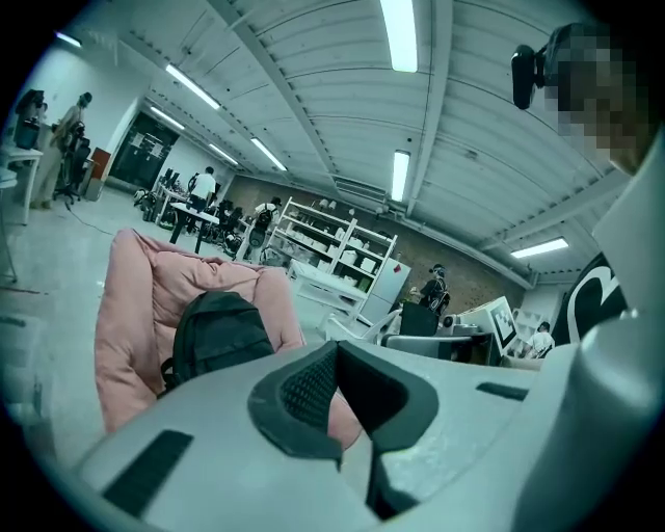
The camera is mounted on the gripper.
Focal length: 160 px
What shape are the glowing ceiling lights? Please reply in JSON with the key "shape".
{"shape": "long rectangle"}
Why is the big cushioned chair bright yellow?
The cushioned chair is actually pink, not yellow.
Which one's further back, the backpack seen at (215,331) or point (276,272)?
point (276,272)
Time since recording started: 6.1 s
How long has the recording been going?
6.1 seconds
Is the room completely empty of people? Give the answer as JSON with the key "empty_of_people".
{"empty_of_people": "no"}
